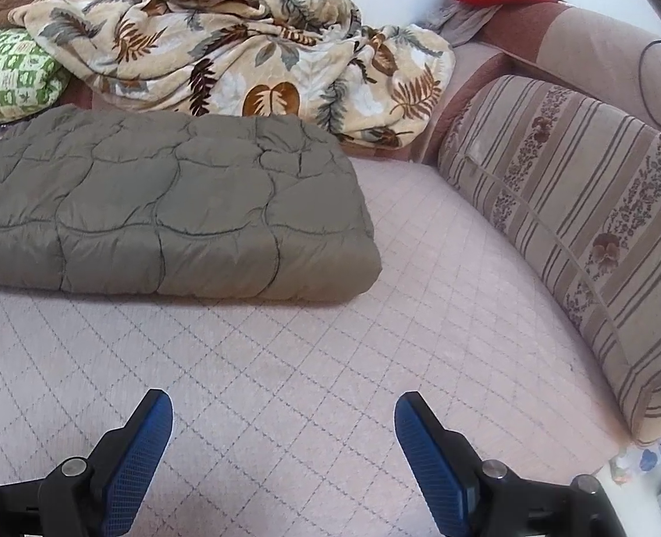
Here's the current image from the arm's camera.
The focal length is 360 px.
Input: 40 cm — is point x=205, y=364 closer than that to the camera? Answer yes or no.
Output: yes
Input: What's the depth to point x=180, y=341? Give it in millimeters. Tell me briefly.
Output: In camera coordinates, point x=180, y=341 has a depth of 291 mm.
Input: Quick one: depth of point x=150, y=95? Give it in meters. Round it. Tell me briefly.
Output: Looking through the camera, point x=150, y=95 is about 0.56 m away.
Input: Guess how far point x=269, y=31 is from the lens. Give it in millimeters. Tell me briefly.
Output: The estimated depth of point x=269, y=31 from the camera is 642 mm.
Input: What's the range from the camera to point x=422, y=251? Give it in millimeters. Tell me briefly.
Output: Point x=422, y=251 appears at a camera distance of 504 mm.
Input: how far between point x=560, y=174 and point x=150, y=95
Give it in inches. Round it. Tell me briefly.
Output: Going straight from point x=560, y=174 to point x=150, y=95 covers 29 in.
